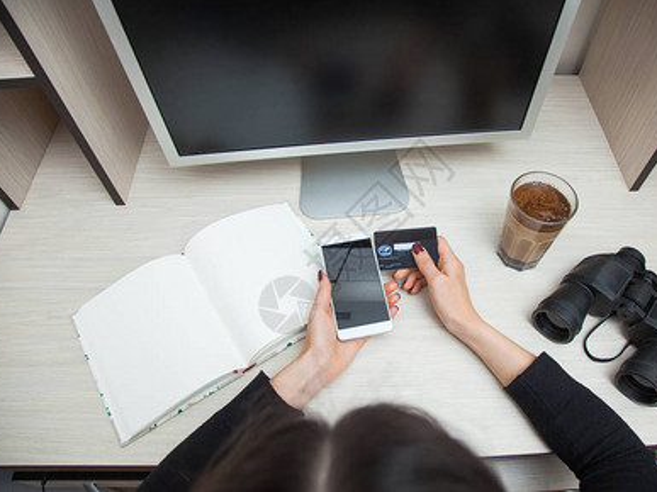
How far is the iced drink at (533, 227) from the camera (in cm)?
73.5
